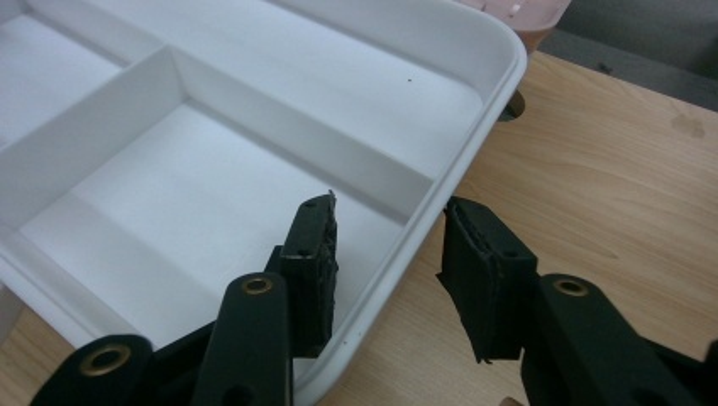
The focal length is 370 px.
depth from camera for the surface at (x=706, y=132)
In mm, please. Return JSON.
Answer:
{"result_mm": 292}
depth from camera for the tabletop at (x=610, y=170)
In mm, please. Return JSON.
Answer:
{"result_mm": 268}
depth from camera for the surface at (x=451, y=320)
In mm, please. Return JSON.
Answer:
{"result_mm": 205}
